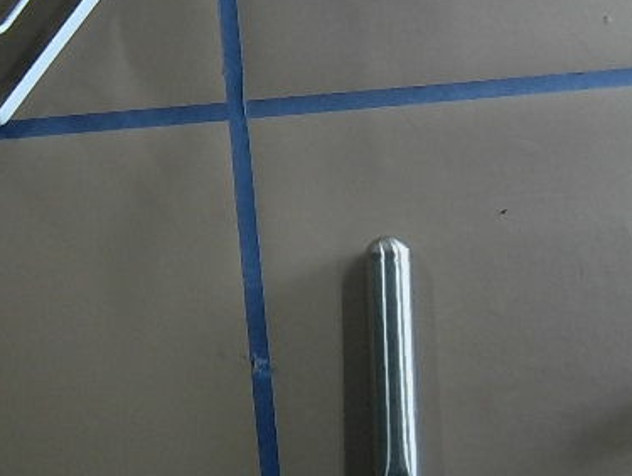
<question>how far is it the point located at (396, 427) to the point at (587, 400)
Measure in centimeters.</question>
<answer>My estimate is 10.5 cm.</answer>
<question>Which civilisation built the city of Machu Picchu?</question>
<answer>Machu Picchu was built by the Inca civilisation.</answer>
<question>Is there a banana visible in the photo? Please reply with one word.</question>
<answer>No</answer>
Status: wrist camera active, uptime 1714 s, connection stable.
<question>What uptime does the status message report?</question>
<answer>The reported uptime is 1714 s.</answer>
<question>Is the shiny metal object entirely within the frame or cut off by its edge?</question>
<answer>Cut off by the edge</answer>
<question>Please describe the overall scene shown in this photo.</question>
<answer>A shiny, rounded metal rod or handle extends up from the bottom edge over a plain brownish-grey surface. Two strips of blue tape cross on the surface, and part of a white-edged object is visible in the upper left corner.</answer>
